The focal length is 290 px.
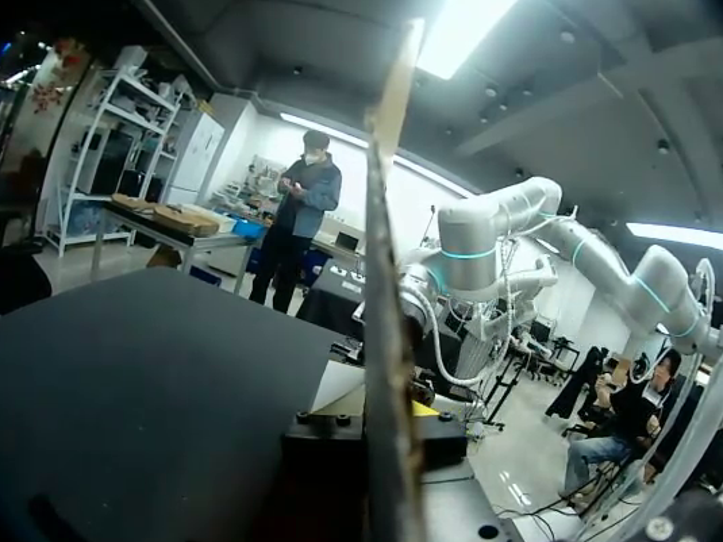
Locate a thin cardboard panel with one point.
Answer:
(388, 361)

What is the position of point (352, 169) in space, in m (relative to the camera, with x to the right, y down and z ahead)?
(-0.170, -1.732, 4.642)

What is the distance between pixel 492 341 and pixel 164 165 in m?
4.05

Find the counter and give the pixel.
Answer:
(133, 387)

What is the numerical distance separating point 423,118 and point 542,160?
1.96 meters

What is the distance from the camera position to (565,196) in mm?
3976

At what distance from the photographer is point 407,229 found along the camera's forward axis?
185.97 inches

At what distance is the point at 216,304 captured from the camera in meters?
0.58

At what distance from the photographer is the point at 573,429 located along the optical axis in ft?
6.67

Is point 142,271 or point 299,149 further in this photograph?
point 299,149

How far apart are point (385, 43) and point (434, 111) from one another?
4.772ft

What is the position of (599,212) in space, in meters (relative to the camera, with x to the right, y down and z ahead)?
(4.206, -1.128, 3.683)

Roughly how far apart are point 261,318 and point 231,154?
437.4cm

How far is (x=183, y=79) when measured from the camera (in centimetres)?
230.5

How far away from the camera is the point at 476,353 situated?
182.3 cm

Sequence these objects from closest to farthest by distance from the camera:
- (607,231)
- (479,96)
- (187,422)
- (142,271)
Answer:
(187,422)
(142,271)
(479,96)
(607,231)

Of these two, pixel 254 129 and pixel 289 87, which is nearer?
pixel 289 87

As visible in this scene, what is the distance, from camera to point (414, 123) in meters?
4.10

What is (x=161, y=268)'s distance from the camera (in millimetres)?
620
